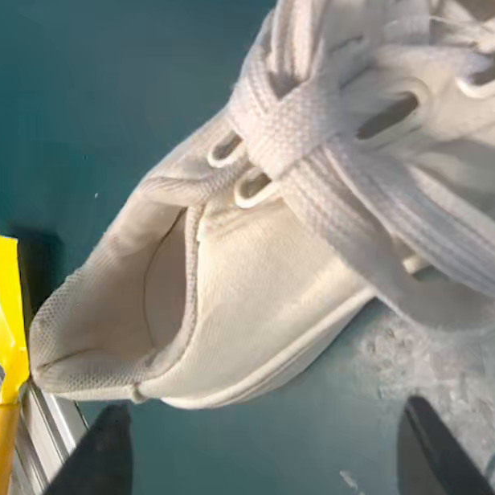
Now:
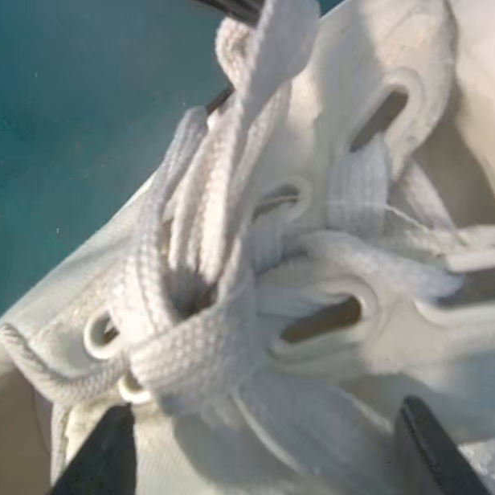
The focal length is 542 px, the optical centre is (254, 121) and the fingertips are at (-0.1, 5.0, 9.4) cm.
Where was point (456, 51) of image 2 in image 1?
out of view
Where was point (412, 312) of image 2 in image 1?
[457, 93]
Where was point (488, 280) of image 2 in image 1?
out of view
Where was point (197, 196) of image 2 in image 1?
[287, 21]
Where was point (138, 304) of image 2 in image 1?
[252, 102]
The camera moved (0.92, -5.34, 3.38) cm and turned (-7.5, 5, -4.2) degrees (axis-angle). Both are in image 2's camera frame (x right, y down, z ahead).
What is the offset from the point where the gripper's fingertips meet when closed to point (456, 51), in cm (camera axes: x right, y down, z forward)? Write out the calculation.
In image 1: out of view, so can't triangulate
Estimated depth: about 10.2 cm
Right of the camera = (x - centre x) * depth / focal length = (456 - 254) * 10.2 / 542 = 3.8 cm
Down from the camera = (y - centre y) * depth / focal length = (51 - 121) * 10.2 / 542 = -1.3 cm
Offset = (right, down, depth) - fingertips = (3.8, -1.3, 10.2) - (-0.1, 5.0, 9.4) = (3.9, -6.3, 0.8) cm
Would closing now pinch that exact spot? no
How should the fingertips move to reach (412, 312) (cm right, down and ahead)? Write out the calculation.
In image 1: (457, 93)
Lens distortion: small
Without the rotation = (457, 93) rotated by (7.5, -5, 4.2) degrees = (411, 36)
Disparity in y = 36 - 312 = -276 px
Pixels from centre = 36 - 121 = -85 px
Depth = (focal length * move down - pixels from centre * move ahead) / disparity = (542 * (-5.34) - (-85) * 3.38) / (-276) = (-2894.28 - (-287.3)) / (-276) = -2606.98 / (-276) = 9.4 cm
Right of the camera: about 2.7 cm
Down from the camera: about 3.1 cm
Offset = (right, down, depth) - fingertips = (2.7, 3.1, 9.4) - (-0.1, 5.0, 9.4) = (2.8, -1.9, 0.0) cm
Would closing now pinch that exact spot? maybe
